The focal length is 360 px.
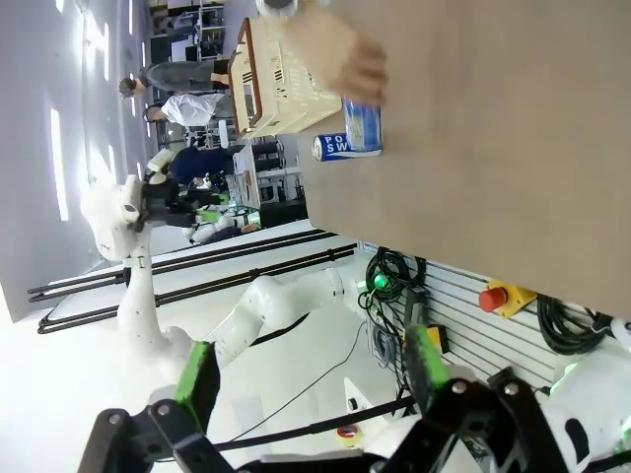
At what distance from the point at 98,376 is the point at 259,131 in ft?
5.108

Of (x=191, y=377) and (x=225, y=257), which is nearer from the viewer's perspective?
(x=191, y=377)

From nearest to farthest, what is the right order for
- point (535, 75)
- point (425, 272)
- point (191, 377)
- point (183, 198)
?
point (191, 377)
point (535, 75)
point (183, 198)
point (425, 272)

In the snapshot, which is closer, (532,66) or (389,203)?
(532,66)

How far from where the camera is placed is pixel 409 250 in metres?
0.671

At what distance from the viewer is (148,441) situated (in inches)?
3.40

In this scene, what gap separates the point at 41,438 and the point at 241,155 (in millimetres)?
3111

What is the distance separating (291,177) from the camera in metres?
4.026

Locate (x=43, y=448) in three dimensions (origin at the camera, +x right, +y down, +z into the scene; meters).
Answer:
(-1.663, 1.253, 1.428)

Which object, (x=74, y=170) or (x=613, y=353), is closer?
(x=613, y=353)

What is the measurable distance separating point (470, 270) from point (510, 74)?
295mm

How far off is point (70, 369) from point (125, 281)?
631 mm

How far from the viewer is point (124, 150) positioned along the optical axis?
16.794 feet

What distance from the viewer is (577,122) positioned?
0.289 m

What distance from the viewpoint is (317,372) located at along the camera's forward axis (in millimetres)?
2063

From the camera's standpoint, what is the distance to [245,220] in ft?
10.339

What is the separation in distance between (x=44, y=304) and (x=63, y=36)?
3.289 m

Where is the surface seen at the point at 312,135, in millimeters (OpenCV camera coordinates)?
(-12, -327, 1040)

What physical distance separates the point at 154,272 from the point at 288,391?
1.060 metres

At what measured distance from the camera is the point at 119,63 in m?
4.945

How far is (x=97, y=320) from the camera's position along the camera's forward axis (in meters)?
1.536

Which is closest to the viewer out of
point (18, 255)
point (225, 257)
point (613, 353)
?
point (613, 353)

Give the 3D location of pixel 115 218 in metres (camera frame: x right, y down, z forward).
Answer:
(-0.422, -0.054, 0.667)
